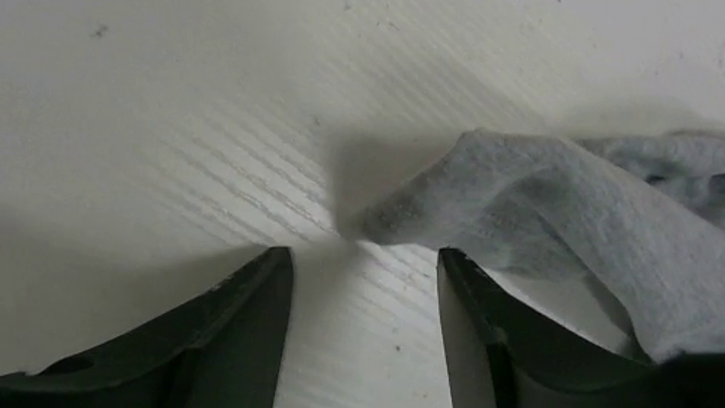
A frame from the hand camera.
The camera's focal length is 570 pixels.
Query: How far should you strafe to line up with the grey fabric at (690, 223)? In centimetres, please.
Result: right by 11.5 cm
Query: Still short of the grey fabric at (690, 223) after the jaws advance 7 cm straight ahead? Yes or no?
Result: no
